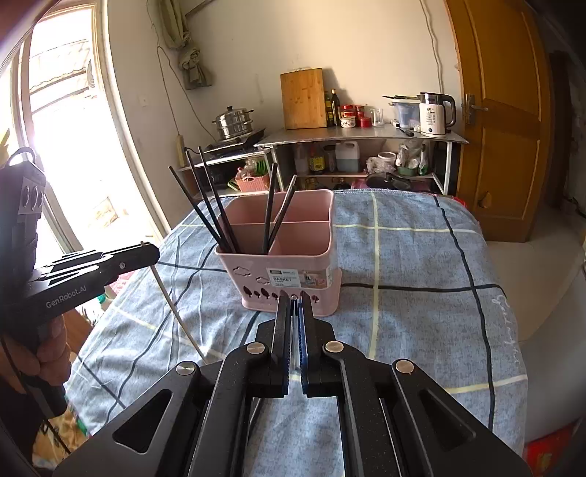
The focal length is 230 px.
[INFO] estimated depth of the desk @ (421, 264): 323 millimeters
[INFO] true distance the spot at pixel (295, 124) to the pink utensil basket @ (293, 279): 1474 millimeters
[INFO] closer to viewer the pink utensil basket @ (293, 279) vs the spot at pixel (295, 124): the pink utensil basket @ (293, 279)
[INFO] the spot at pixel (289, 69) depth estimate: 1233 millimeters
